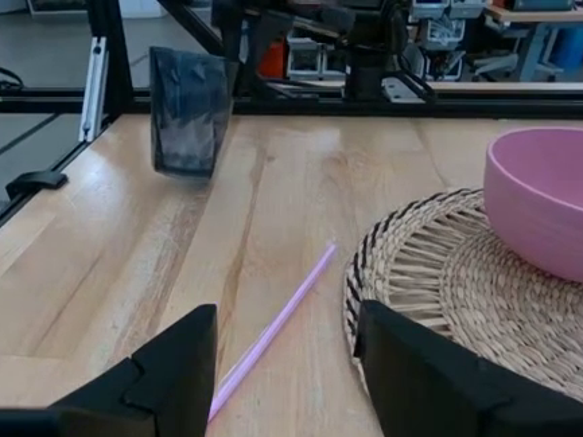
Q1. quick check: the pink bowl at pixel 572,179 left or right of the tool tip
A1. right

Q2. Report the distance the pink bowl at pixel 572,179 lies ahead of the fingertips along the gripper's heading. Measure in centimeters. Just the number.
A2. 25.6

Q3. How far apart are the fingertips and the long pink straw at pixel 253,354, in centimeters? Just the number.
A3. 16.6

